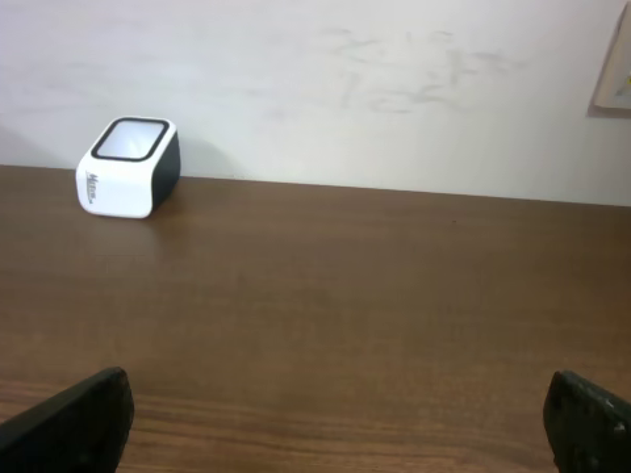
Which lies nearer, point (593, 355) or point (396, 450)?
point (396, 450)

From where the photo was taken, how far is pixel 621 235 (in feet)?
1.759

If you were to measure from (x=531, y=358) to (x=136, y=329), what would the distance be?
32.4 centimetres

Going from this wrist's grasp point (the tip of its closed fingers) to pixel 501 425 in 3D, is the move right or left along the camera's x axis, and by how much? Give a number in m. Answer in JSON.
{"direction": "right", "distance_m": 0.122}

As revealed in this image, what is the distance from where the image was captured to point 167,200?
1.870 feet

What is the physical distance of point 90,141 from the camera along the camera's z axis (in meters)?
0.630

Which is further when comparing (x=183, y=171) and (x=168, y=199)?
(x=183, y=171)

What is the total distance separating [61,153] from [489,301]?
0.619 meters

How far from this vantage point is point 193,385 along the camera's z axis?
306mm

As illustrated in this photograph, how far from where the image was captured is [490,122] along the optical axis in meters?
0.576

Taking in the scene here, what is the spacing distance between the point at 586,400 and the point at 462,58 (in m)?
0.547

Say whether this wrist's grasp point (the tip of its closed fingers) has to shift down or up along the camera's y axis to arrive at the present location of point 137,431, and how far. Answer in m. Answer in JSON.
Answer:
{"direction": "down", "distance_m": 0.089}

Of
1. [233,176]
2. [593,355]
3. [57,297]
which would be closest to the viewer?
[593,355]

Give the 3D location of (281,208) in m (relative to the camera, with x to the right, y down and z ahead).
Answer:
(-0.043, -0.037, 0.564)

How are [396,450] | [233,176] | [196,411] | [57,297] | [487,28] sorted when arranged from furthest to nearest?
[233,176] → [487,28] → [57,297] → [196,411] → [396,450]

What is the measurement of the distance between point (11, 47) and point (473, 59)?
60.4 cm

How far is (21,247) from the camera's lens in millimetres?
458

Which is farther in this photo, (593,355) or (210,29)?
(210,29)

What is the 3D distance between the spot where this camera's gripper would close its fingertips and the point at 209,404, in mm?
227

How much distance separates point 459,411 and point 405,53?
436 millimetres

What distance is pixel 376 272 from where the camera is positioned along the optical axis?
0.440 m

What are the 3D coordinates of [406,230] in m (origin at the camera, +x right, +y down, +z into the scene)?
(0.113, -0.007, 0.522)

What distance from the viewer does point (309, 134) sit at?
603 millimetres

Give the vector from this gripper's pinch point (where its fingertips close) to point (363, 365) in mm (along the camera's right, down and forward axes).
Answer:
(33, 65, 233)

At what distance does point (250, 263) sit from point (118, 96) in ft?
1.092

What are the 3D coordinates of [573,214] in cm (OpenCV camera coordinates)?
(36.8, -3.1, 58.7)

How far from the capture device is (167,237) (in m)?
0.488
